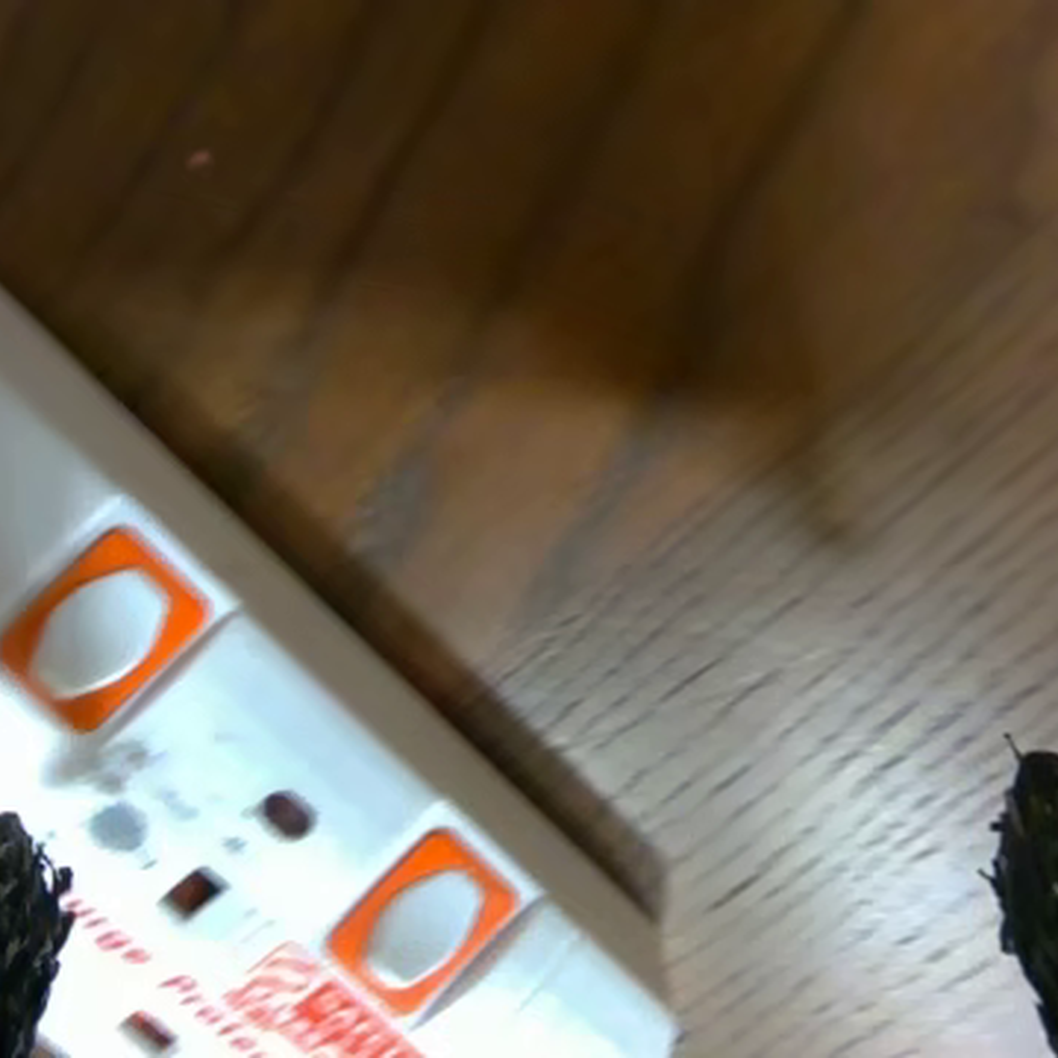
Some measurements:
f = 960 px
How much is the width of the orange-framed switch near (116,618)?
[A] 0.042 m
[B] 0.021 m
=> [B] 0.021 m
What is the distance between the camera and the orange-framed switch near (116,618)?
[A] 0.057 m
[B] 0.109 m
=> [B] 0.109 m
